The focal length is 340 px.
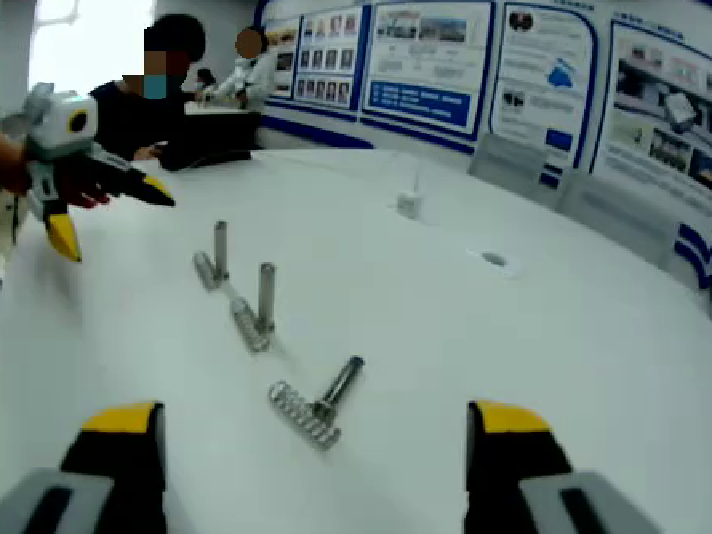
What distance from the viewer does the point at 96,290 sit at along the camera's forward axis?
24.7 centimetres

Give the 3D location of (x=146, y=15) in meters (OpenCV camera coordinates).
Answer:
(-2.525, -3.151, 2.688)

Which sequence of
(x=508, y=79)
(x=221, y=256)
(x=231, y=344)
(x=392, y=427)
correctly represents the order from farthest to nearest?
(x=508, y=79)
(x=221, y=256)
(x=231, y=344)
(x=392, y=427)

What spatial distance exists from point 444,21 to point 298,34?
2.036 meters

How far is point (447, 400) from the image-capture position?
0.228 meters

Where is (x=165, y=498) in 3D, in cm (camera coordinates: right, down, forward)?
(-9.3, 12.3, 12.3)

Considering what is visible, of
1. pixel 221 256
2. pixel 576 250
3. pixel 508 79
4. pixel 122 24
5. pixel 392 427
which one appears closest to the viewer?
pixel 392 427

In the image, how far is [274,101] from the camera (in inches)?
153.88

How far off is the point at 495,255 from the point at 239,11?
5.023m

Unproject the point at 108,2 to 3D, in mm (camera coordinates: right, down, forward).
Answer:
(-2869, -3176, 2214)

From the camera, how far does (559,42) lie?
1.461 m

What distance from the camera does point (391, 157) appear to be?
3.499ft

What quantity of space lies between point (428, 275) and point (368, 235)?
0.371ft

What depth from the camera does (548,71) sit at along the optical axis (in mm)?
1597

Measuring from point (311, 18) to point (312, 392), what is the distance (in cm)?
402.3

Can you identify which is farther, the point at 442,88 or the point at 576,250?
the point at 442,88

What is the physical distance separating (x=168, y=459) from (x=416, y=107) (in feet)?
8.992

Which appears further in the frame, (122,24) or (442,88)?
(122,24)

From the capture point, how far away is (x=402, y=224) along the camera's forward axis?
1.725ft

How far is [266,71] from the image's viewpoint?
2.206 meters

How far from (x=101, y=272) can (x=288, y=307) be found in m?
0.200

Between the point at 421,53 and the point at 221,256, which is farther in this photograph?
the point at 421,53

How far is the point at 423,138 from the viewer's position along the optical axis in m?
2.480
